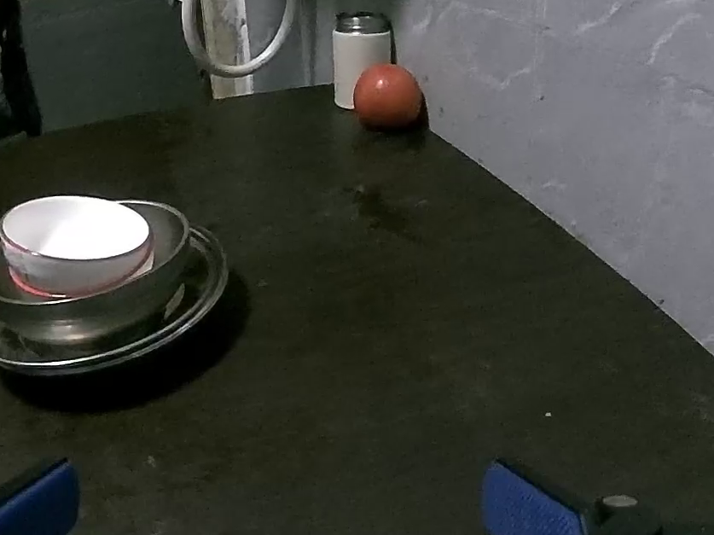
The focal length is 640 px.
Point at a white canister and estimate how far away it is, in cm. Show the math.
Pixel: (362, 58)
Edges: (332, 61), (394, 60)
Span in the image = sqrt((394 - 332)^2 + (61 - 60)^2) = 62 px
Actual span ≈ 7.0 cm
Depth = focal length * actual span / span in the image = 640 * 7.0 / 62 = 72.3 cm
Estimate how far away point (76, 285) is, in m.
0.331
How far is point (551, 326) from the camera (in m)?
0.363
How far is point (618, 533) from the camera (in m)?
0.074
